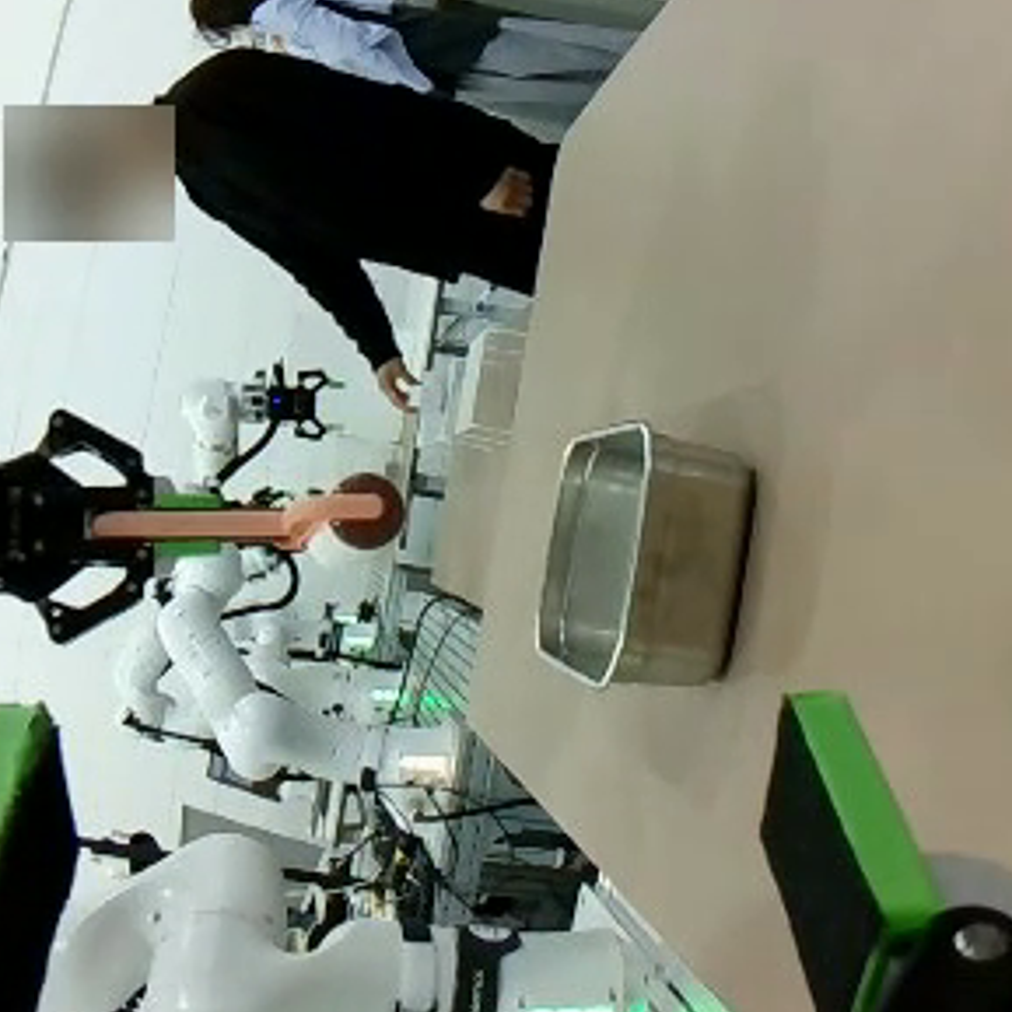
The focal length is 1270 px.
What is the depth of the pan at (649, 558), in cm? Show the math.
Actual span ~ 11.4 cm
Edges: (627, 684), (665, 435)
Span in the image = sqrt((665 - 627)**2 + (684 - 435)**2) = 252 px
Depth = focal length * actual span / span in the image = 1270 * 11.4 / 252 = 57.5 cm
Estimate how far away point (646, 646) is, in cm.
55.2
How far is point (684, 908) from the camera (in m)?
0.55
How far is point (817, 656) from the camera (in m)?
0.48
